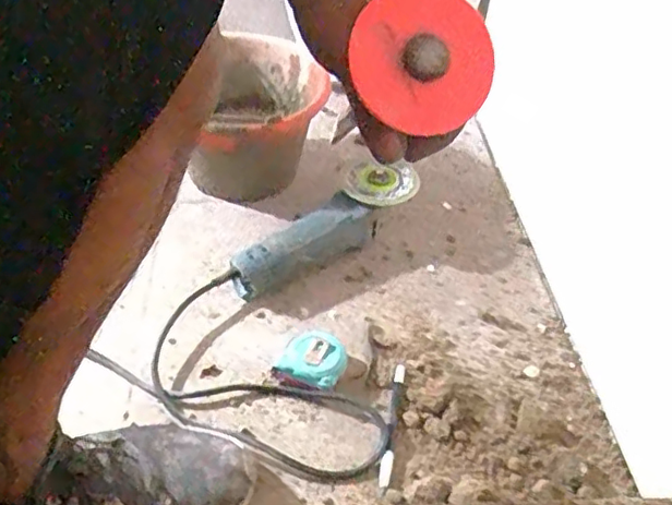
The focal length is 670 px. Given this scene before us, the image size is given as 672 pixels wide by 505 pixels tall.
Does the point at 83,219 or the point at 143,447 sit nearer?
the point at 83,219

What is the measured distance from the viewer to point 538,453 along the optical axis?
672mm

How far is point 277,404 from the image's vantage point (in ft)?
2.316

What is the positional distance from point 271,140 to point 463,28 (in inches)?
20.01

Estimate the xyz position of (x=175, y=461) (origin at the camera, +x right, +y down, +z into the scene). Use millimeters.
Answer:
(-145, 189, 611)

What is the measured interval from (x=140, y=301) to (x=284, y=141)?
26.0 cm

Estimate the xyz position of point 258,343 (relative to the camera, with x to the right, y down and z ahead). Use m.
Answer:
(-0.089, 0.103, 0.768)

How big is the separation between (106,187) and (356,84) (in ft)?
0.591

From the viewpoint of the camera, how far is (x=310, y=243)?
0.849 meters

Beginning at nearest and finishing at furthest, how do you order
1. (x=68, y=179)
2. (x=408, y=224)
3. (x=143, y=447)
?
(x=68, y=179) < (x=143, y=447) < (x=408, y=224)

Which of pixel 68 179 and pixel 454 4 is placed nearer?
pixel 454 4

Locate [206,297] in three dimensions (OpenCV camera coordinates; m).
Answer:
(-0.154, 0.053, 0.803)

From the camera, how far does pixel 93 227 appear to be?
1.422 feet

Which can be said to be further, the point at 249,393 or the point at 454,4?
the point at 249,393

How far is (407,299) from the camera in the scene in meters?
0.830

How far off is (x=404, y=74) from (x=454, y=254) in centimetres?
56.4

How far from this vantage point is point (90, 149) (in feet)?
1.361

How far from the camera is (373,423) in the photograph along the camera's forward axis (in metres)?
0.691

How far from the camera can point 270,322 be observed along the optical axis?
0.794 metres

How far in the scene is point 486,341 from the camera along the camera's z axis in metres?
0.785

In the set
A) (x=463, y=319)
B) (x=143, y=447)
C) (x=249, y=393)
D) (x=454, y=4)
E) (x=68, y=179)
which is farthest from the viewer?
(x=463, y=319)

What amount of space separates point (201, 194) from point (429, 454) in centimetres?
49.5

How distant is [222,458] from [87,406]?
0.170m
